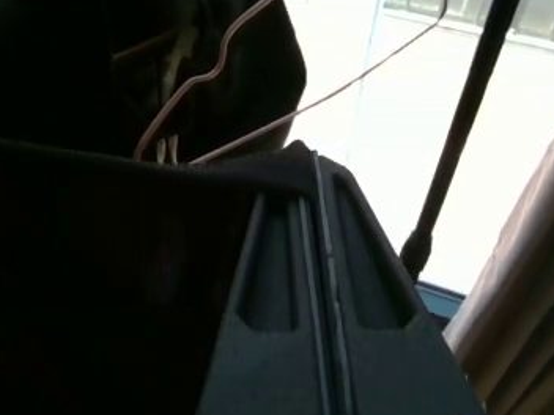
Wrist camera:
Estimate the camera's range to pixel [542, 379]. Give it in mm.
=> 1096 millimetres
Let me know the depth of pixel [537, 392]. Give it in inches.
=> 44.0 inches
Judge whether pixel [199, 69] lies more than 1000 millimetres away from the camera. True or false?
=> false
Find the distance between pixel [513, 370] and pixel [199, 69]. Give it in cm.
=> 96.3 centimetres
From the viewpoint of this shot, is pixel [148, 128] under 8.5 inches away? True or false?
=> false
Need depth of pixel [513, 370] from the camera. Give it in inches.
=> 44.1 inches
